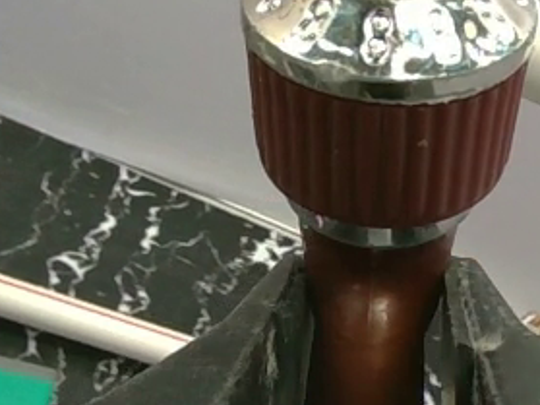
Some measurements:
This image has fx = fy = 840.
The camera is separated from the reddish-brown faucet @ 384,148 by 0.101 m.
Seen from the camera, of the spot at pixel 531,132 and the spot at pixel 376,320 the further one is the spot at pixel 531,132.
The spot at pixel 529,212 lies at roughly 0.719 m from the camera.
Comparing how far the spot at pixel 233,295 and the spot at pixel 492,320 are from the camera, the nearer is the spot at pixel 492,320.
